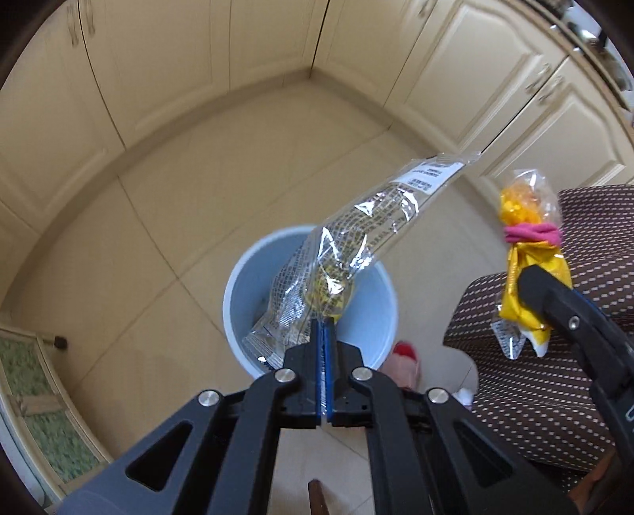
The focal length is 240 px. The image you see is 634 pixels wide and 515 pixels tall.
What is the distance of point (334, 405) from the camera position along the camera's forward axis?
69mm

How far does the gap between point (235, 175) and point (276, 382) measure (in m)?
0.689

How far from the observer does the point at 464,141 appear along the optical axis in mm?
667

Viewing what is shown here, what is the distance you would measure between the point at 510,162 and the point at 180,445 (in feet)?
3.126

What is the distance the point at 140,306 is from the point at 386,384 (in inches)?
24.46

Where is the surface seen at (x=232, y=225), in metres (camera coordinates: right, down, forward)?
(-0.226, -0.100, 0.600)

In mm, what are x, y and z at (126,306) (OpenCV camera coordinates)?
(-487, 105, 469)

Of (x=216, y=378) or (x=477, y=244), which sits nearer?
(x=216, y=378)

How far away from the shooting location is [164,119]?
1.865ft

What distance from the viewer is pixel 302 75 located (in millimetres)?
862

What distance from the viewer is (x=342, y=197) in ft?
2.304

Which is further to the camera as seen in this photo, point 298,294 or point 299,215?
point 299,215

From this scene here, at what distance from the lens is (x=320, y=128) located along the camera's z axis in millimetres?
789

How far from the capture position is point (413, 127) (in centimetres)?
78.3

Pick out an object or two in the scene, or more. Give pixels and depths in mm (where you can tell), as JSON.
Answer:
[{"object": "brown polka-dot tablecloth", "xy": [555, 376]}, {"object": "tiled floor", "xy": [178, 198], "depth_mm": 590}, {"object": "red slipper", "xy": [404, 357], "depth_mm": 544}, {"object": "green mat", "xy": [36, 388]}, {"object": "yellow bag", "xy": [529, 254]}, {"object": "pale blue trash bin", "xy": [246, 293]}]

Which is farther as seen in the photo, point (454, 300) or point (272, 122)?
point (272, 122)

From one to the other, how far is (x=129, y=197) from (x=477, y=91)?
3.712 ft

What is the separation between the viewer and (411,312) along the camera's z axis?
62.5cm
